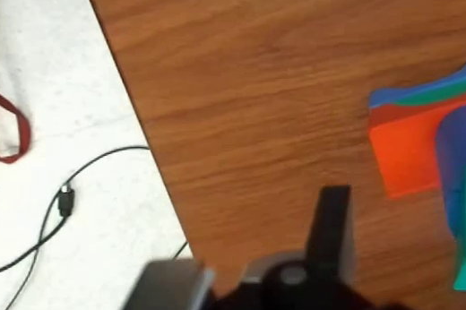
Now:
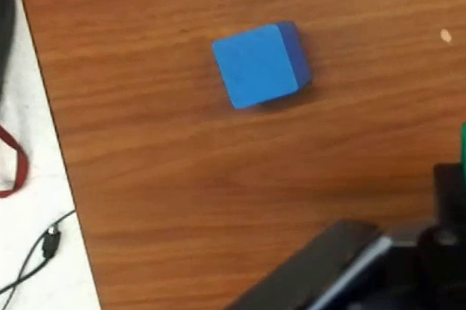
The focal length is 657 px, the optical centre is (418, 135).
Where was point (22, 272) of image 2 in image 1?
[43, 234]
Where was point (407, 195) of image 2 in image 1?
[451, 36]
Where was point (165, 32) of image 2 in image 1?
out of view
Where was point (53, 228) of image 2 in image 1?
[65, 186]
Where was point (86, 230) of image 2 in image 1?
[145, 114]
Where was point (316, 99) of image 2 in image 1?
out of view
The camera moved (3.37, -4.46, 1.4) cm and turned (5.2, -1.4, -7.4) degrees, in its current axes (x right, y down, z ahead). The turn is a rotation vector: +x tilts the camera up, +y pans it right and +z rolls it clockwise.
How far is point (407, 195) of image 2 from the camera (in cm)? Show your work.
Match in image 1: (451, 36)
Lens distortion: small
Without the rotation = (451, 36) rotated by (-5.2, 1.4, 7.4) degrees = (475, 102)
Parallax in y = 102 − 195 = -93 px
Pixels from centre = 102 − 135 = -33 px
Depth = (focal length × move down − pixels from centre × move ahead) ÷ parallax = (657 × (-4.46) − (-33) × 1.4) ÷ (-93) = (-2930.22 − (-46.2)) ÷ (-93) = -2884.02 ÷ (-93) = 31.0 cm
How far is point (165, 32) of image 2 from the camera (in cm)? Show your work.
Match in image 1: out of view, so can't triangulate
Estimated depth ≈ 30.3 cm
